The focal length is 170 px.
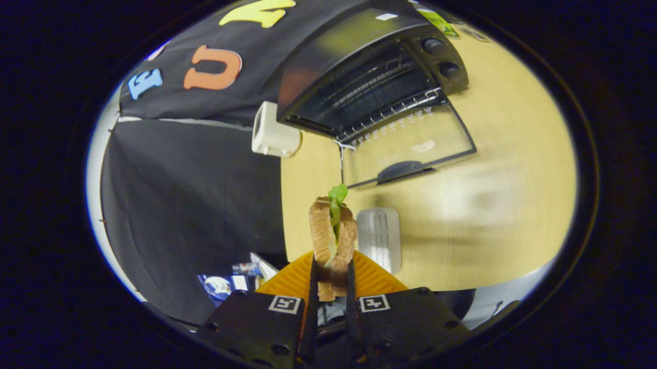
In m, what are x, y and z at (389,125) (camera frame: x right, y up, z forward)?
(0.114, 0.151, 0.299)

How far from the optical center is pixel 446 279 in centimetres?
17.6

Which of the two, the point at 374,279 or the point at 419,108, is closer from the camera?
the point at 374,279

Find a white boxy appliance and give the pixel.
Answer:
(272, 134)

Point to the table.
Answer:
[513, 154]

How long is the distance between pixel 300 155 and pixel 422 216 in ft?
1.473

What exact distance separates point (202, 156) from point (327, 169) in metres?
0.748

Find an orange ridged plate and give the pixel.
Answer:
(287, 281)

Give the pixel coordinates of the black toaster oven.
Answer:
(369, 77)

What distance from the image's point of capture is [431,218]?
22.5 cm

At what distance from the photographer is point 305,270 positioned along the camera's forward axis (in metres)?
0.102

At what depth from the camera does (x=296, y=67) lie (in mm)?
237

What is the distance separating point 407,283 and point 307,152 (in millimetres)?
490

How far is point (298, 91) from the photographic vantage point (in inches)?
8.23

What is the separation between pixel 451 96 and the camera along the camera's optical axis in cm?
19.5

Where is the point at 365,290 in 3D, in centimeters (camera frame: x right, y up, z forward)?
(1.8, -6.4, 7.7)

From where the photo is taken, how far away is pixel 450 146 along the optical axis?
0.680ft

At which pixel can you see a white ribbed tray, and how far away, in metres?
(380, 237), 0.229 metres

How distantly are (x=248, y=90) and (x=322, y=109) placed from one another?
23.58 inches

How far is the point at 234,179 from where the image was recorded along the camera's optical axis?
0.830 m

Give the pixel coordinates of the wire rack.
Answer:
[391,108]

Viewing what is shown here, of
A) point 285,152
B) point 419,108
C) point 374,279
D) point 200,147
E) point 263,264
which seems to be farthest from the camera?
point 263,264

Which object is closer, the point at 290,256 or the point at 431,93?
the point at 431,93
